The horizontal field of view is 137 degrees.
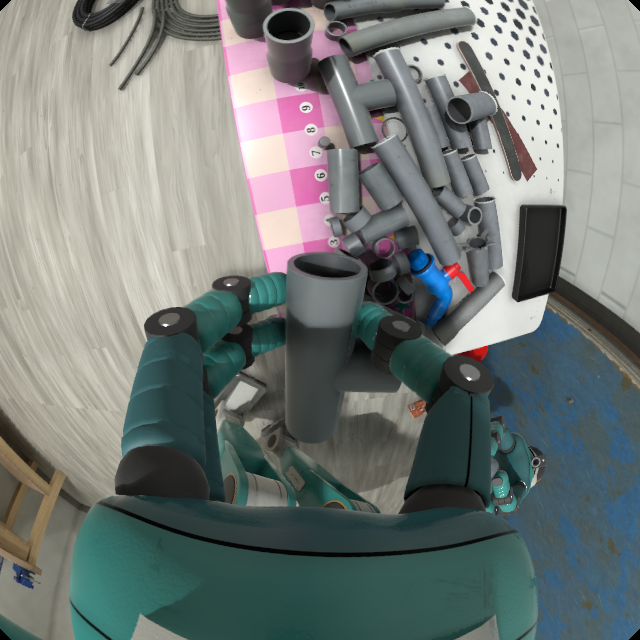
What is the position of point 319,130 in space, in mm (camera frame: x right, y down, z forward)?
(0, -174, 204)

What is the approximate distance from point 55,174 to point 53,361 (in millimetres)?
641

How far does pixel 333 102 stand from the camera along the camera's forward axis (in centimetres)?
17.9

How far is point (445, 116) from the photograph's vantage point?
0.183m

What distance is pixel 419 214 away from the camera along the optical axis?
23.0 cm

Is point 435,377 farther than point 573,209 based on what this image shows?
No

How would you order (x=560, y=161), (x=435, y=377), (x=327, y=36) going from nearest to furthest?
(x=435, y=377) → (x=327, y=36) → (x=560, y=161)

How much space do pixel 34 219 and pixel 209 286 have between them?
57.9 cm

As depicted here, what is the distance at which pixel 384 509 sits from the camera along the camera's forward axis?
1.373 m

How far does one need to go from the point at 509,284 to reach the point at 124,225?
2.370 ft

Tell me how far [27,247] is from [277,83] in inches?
32.58

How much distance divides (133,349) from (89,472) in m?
1.318

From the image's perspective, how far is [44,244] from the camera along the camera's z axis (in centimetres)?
42.3

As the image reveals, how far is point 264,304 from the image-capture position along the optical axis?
0.109 m

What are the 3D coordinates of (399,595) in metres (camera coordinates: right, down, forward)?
(0.009, 0.031, 0.018)

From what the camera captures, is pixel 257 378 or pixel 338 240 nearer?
pixel 338 240

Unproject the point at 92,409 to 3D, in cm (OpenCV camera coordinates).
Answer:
(-87.8, 34.5, 73.1)

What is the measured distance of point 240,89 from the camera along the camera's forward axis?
0.174m

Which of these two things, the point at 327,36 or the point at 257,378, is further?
the point at 257,378

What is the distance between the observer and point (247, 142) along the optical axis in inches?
8.00

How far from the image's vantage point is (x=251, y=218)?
0.489 meters

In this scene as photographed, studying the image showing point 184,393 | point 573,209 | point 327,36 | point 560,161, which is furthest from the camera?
point 573,209

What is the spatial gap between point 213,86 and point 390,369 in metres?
0.566
